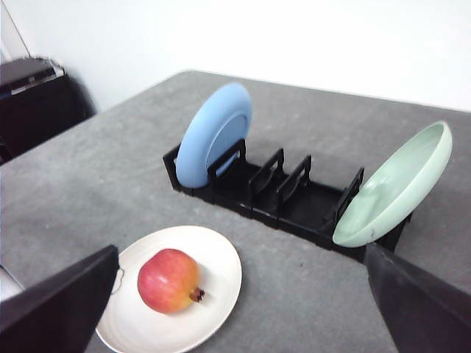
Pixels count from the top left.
[request] Any idea how wide the fruit near (169, 277) is (cm)?
[reply] About 7.7 centimetres.
[request] Distance of the blue plate near (219, 124) from the lens (cm)?
[reply] 51.6 centimetres.
[request] What's the 3D distance the fruit near (169, 277) to the blue plate near (219, 124) (cm)?
[reply] They're about 23.7 centimetres apart.
[request] So how far away from us is the fruit near (169, 277) in this picture (cm)?
[reply] Looks like 40.5 centimetres.
